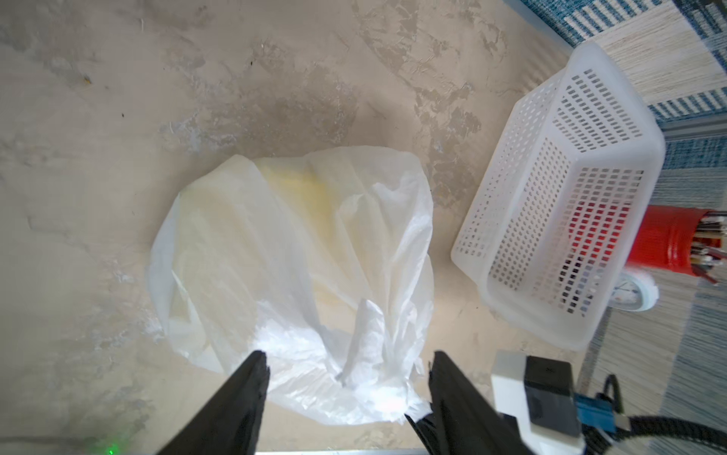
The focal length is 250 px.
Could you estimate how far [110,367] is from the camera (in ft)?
0.925

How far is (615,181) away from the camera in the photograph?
0.434 meters

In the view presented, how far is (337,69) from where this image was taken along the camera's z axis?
1.082 ft

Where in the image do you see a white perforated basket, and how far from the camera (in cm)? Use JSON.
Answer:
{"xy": [570, 196], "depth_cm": 47.8}

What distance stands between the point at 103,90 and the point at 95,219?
0.125 meters

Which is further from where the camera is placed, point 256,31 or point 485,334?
point 485,334

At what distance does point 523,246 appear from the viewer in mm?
469

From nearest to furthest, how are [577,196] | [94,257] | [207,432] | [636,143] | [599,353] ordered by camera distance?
[207,432]
[94,257]
[636,143]
[577,196]
[599,353]

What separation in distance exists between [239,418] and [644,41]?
74.1cm

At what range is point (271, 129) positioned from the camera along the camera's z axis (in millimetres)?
311

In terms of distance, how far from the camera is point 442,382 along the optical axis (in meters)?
0.083

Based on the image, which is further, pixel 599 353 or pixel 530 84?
pixel 599 353

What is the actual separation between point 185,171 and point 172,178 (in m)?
0.015

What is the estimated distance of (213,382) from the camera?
318 millimetres

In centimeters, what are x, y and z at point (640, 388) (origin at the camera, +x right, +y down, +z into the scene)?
(61.9, 33.5, 54.3)

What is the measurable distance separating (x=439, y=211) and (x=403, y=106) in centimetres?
15.9

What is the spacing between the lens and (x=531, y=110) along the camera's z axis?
1.205 ft

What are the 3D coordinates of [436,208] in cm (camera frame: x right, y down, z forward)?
(13.4, -1.8, 40.1)
